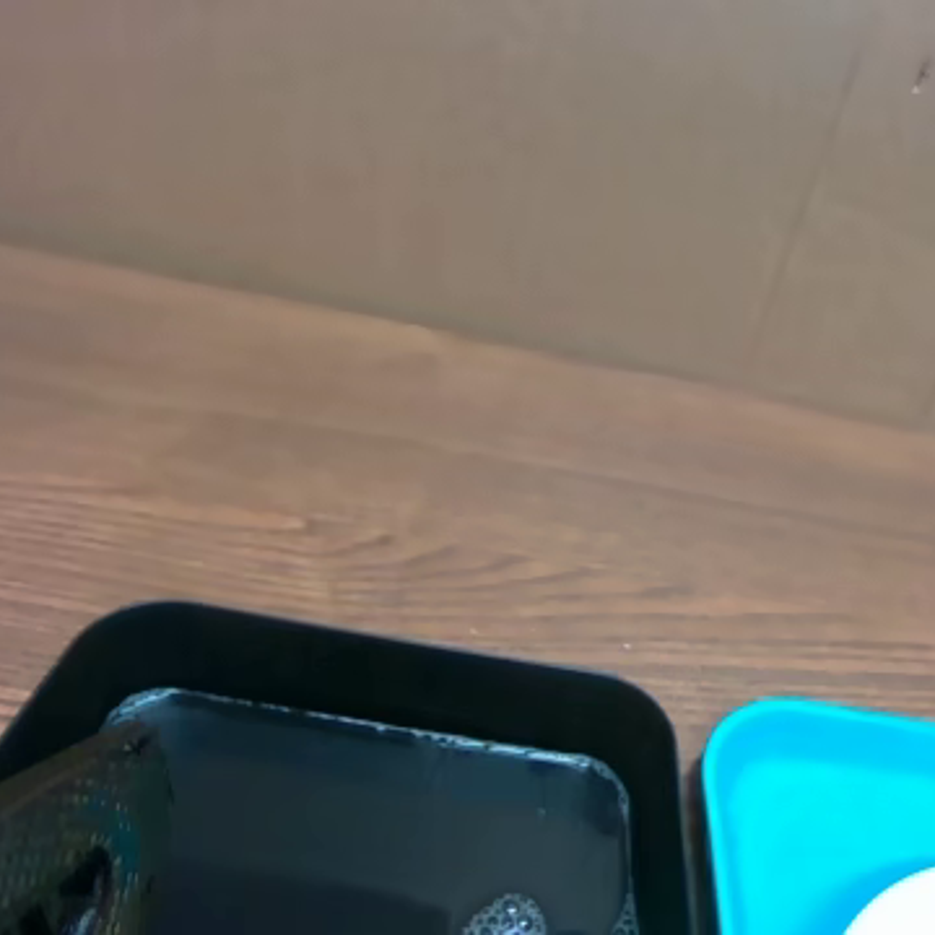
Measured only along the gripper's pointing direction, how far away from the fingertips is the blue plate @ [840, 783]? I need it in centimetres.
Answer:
16.5 cm in the pointing direction.
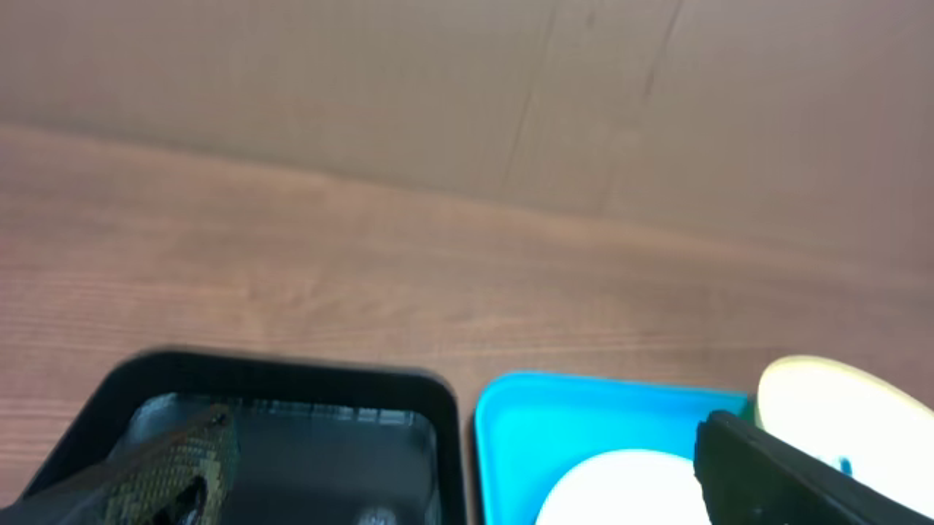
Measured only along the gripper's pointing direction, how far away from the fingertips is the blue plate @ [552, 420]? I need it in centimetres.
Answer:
18.2 cm in the pointing direction.
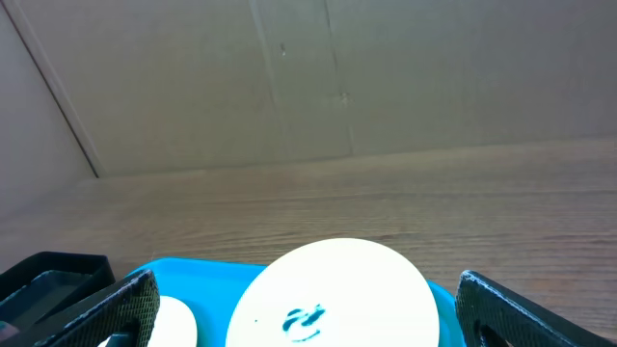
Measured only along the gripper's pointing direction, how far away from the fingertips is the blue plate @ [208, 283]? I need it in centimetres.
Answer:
22.8 cm in the pointing direction.
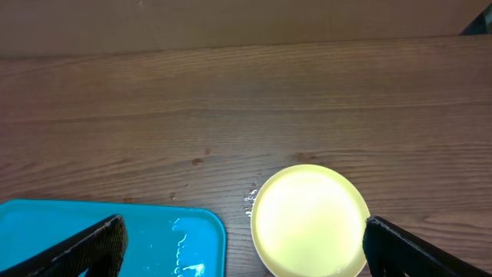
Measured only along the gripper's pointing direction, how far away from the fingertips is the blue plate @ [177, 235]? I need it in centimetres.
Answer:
23.5 cm in the pointing direction.
